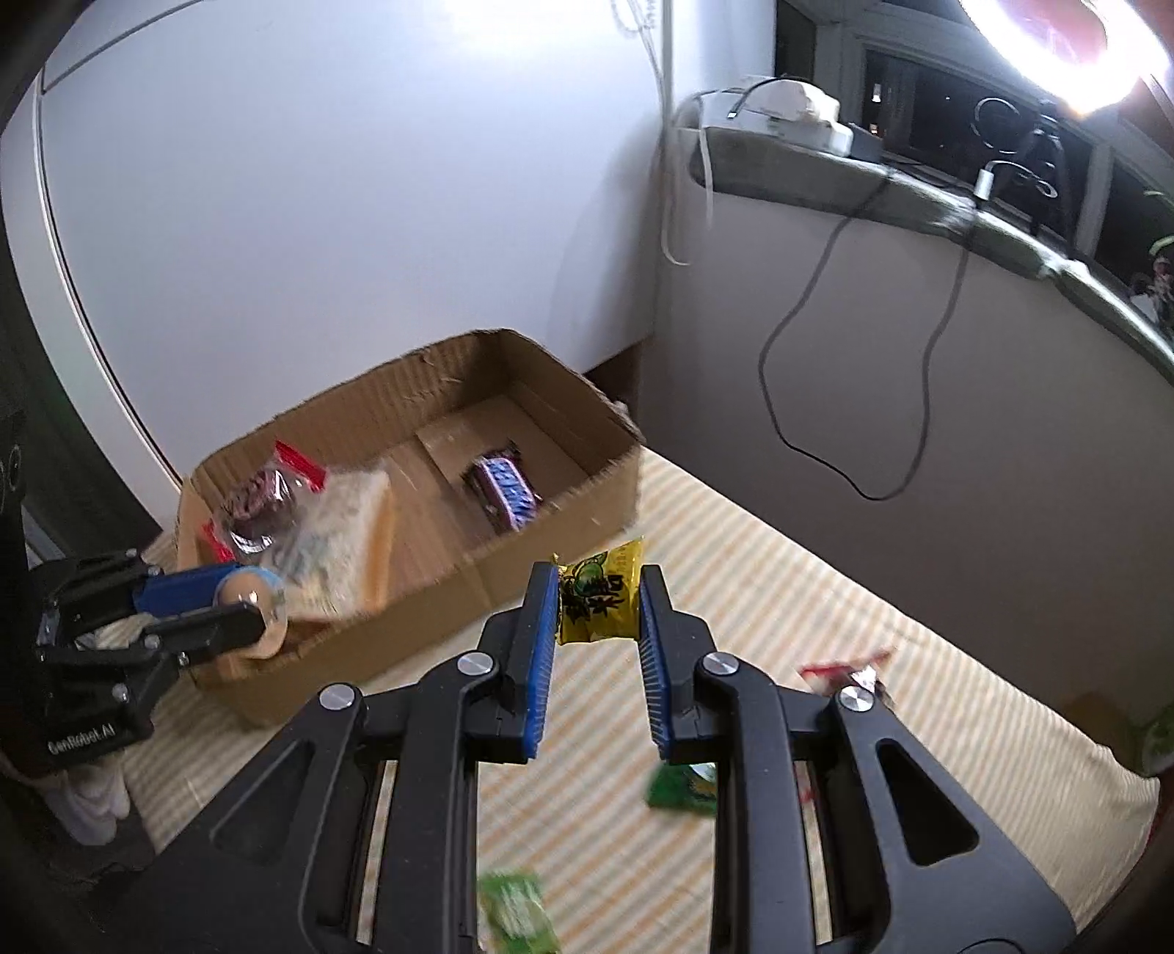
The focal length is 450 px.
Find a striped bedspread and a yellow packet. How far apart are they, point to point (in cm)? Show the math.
Striped bedspread: at (596, 780), depth ≈ 16.4 cm
Yellow packet: at (596, 588), depth ≈ 11.1 cm
Difference in the image plane ≈ 10.8 cm
Depth difference = 16.4 − 11.1 = 5.3 cm
Total distance = √(difference in the image plane² + depth difference²) = √(10.8² + 5.3²) = 12.0 cm
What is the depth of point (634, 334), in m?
0.628
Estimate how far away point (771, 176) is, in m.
0.391
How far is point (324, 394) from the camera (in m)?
0.261
